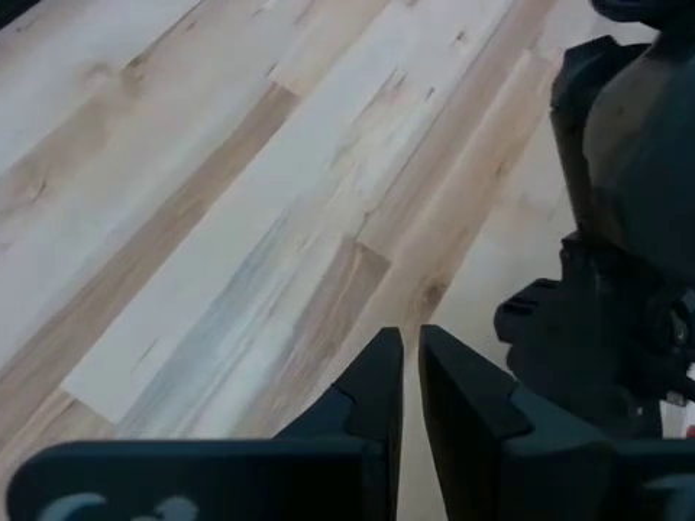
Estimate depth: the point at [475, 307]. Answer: Roughly 33.7 cm.
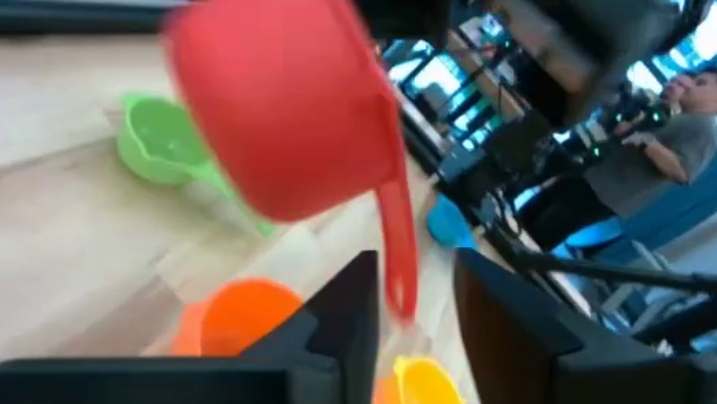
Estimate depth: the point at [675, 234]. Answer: Roughly 324.4 cm.
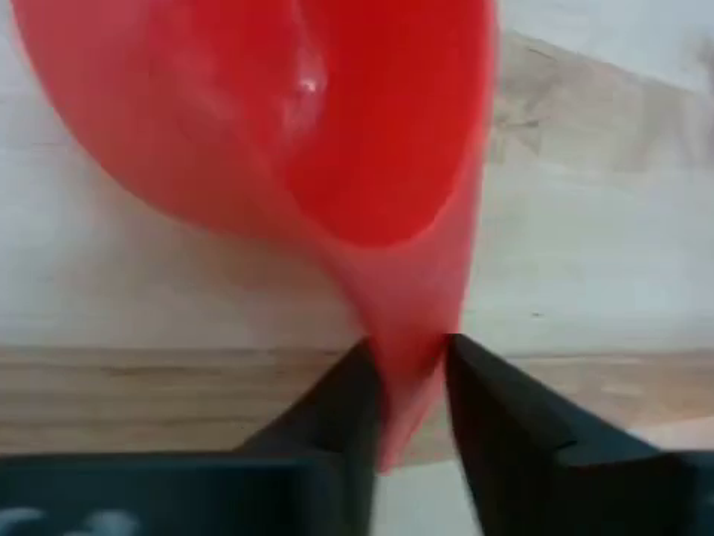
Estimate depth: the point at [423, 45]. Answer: Roughly 12.4 cm.
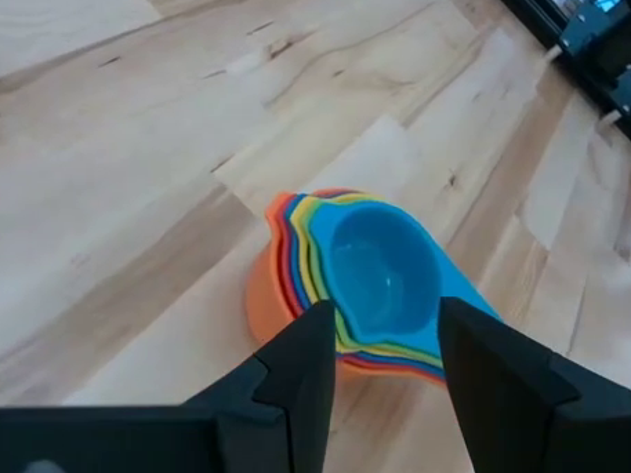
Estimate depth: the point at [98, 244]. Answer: Roughly 20.1 cm.
